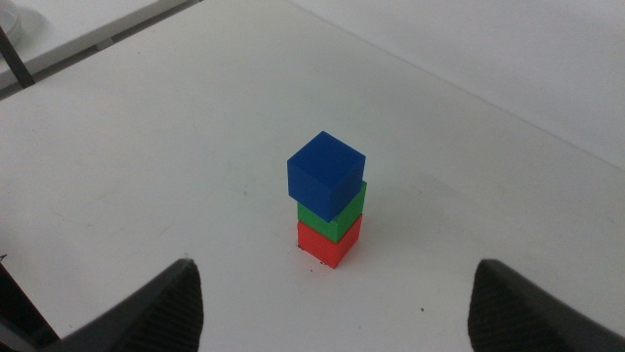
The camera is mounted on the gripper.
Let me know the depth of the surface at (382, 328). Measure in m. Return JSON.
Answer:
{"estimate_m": 0.439}
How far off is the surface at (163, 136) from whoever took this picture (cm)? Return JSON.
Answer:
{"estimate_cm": 59.5}
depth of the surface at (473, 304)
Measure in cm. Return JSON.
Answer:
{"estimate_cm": 11.7}
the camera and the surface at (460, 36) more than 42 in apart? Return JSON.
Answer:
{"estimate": false}
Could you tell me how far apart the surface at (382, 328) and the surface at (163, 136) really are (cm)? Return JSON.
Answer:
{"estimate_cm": 37.1}
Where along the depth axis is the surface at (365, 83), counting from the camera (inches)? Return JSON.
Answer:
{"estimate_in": 27.0}
